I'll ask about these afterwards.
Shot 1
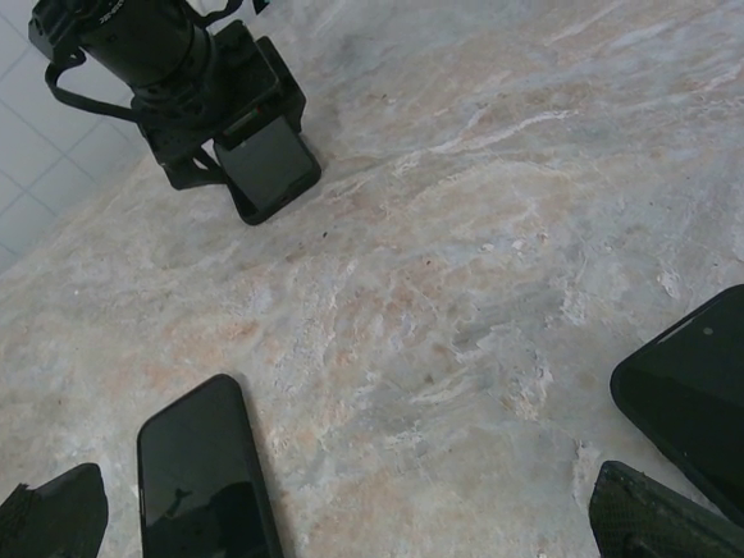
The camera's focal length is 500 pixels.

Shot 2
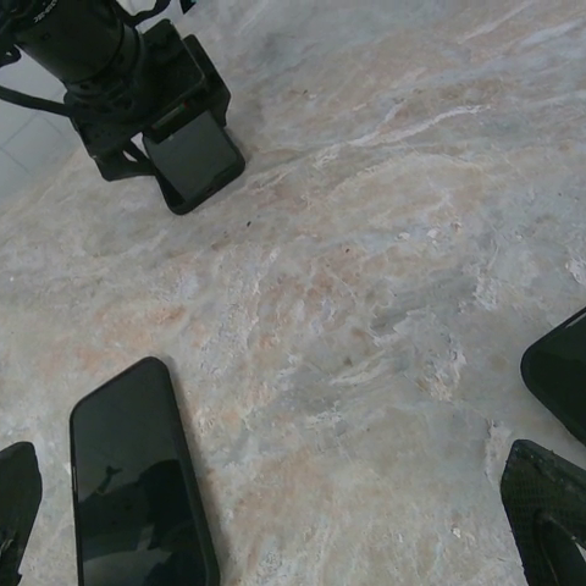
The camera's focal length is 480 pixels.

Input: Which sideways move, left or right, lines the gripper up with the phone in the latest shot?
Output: left
